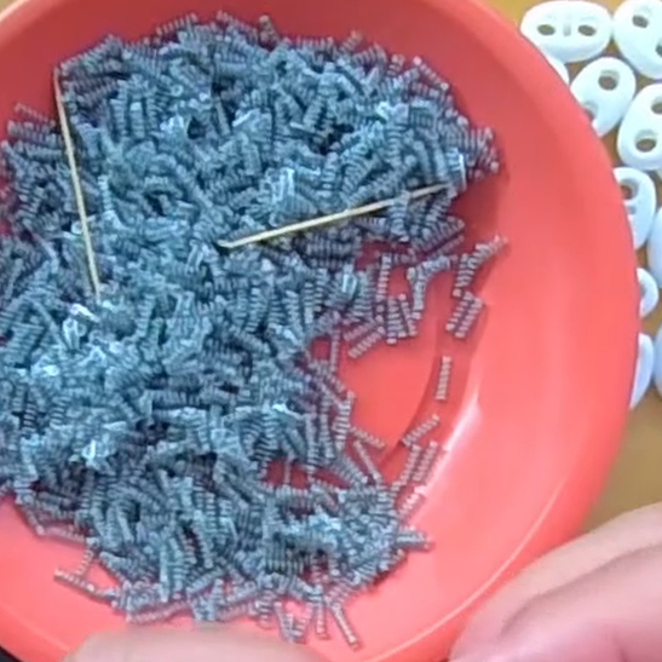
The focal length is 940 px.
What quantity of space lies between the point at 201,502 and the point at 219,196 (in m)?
0.082

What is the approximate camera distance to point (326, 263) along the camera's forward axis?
251mm

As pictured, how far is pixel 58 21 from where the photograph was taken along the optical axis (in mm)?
246

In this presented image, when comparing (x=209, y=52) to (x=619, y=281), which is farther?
(x=209, y=52)

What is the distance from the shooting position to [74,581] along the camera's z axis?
24.1 centimetres

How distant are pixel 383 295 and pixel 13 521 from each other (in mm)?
115

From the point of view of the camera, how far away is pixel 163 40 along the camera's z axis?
25.2cm

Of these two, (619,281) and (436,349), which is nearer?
(619,281)

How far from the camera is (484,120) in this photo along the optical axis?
243mm

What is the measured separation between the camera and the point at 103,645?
135mm

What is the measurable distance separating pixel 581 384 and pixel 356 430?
0.190 ft

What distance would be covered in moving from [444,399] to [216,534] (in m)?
0.070

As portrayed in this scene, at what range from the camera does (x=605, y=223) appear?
0.230 m

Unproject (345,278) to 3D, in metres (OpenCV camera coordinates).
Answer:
(0.004, -0.014, 0.252)

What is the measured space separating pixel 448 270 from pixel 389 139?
3.7cm

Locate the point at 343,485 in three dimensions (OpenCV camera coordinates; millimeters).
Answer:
(3, 41, 247)

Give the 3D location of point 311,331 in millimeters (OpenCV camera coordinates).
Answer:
(-5, 0, 251)

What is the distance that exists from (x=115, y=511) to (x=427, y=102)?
13.4 cm

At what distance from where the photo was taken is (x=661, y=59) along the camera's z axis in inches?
9.92

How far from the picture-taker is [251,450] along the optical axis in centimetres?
24.5
